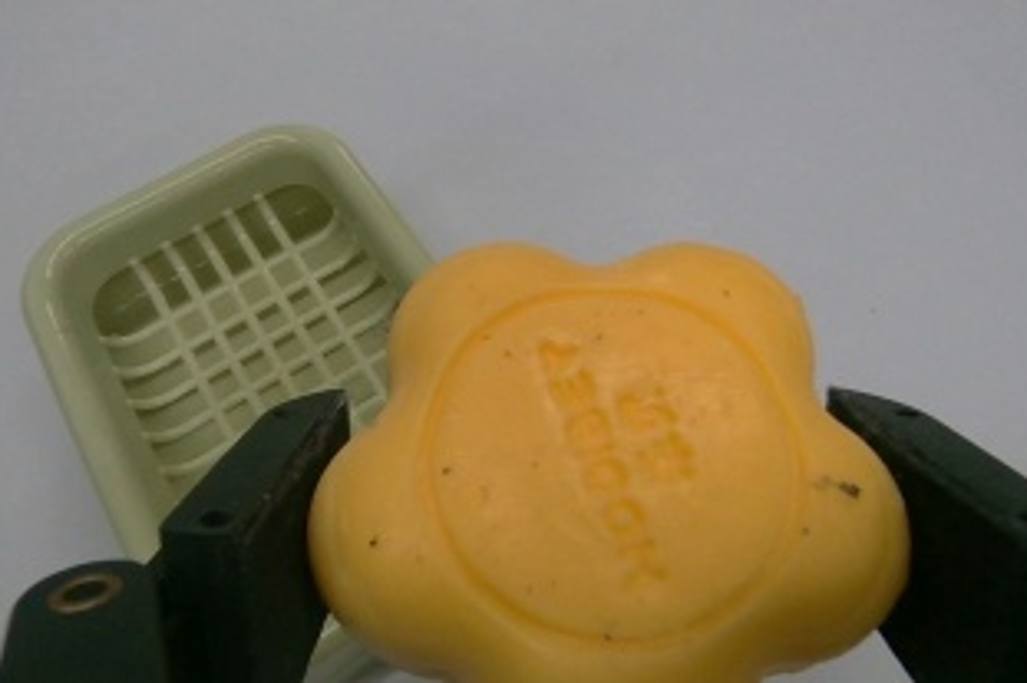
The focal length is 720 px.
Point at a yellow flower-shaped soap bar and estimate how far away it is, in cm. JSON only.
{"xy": [609, 522], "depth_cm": 6.2}
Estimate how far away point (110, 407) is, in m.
0.16
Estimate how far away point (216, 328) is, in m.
0.18
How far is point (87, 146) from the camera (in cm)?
22.2
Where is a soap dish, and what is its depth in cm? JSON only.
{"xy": [212, 292], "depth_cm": 18.1}
